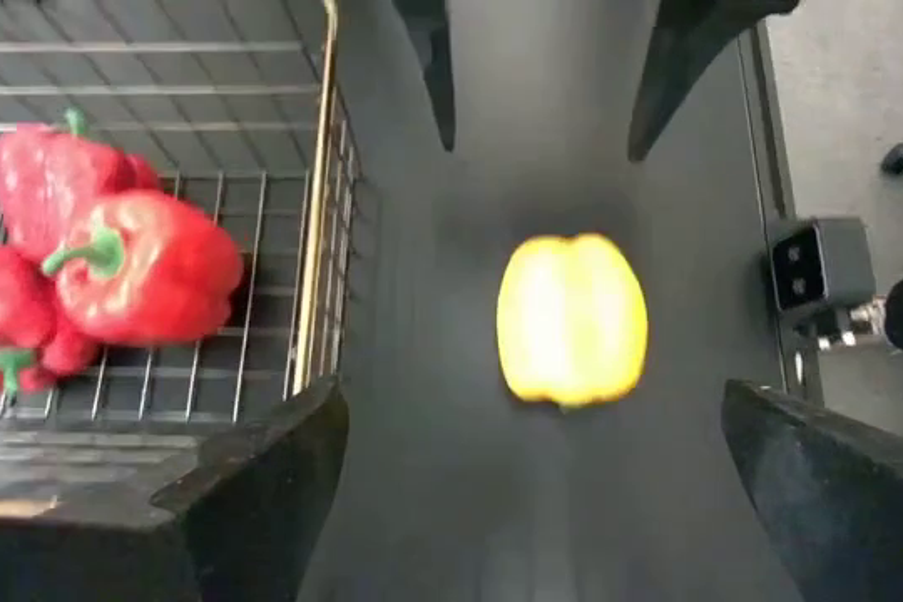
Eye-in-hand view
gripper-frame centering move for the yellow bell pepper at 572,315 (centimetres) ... right by 2.8, then down by 3.5
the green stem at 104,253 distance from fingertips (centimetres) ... 24.0
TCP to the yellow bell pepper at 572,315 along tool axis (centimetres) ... 14.0
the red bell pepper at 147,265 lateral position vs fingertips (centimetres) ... left by 17.0
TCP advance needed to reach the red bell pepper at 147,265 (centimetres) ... 14.6
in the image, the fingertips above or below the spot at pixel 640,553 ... above
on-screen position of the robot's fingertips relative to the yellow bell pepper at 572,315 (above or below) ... below
